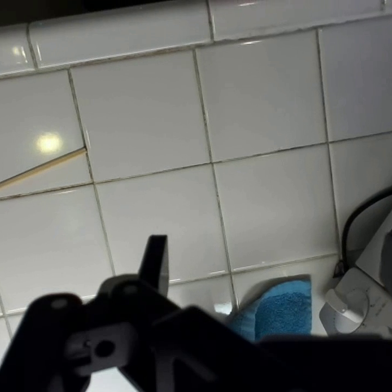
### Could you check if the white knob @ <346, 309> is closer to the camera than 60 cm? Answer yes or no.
yes

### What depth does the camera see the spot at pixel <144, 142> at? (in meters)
It's roughly 0.368 m from the lens.

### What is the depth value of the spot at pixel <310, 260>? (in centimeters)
40.0 cm or so.

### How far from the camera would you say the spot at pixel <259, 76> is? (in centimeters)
Depth: 36.4 cm.

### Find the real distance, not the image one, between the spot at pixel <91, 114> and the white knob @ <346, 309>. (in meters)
Around 0.275 m.

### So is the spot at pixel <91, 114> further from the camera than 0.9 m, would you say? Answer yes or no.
no

